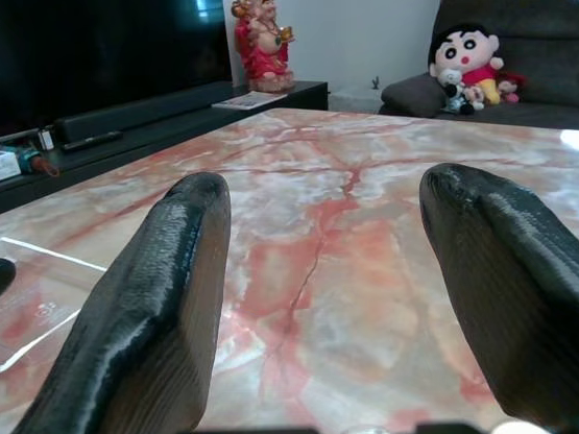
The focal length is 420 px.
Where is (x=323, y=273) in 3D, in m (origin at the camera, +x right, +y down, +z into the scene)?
(0.027, 0.046, 0.345)

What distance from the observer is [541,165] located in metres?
0.52

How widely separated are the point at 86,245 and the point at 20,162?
0.86 m

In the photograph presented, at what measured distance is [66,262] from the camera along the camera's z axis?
392mm

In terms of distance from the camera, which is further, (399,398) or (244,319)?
(244,319)

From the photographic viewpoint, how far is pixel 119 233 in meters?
0.44

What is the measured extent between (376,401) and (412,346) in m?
0.05

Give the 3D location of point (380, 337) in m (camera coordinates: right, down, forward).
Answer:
(0.058, 0.078, 0.274)

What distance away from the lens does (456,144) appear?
621 millimetres

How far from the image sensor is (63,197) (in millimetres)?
546

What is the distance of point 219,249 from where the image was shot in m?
0.08

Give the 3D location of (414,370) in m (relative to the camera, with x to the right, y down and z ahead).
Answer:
(0.073, 0.090, 0.247)

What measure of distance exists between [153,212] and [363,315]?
24.5cm

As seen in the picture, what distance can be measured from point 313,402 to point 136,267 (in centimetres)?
20.0

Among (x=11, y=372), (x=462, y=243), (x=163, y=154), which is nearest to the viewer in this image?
(x=462, y=243)

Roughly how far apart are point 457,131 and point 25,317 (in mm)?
631

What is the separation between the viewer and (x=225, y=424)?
22.4 centimetres

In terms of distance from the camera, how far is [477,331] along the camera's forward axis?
0.252 ft

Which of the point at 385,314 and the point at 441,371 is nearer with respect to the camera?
the point at 441,371

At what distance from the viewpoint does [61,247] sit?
16.53 inches

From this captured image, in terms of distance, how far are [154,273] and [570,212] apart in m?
0.45

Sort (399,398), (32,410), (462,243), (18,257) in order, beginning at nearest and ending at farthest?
(32,410), (462,243), (399,398), (18,257)

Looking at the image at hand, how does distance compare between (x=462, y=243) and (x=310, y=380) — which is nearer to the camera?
(x=462, y=243)
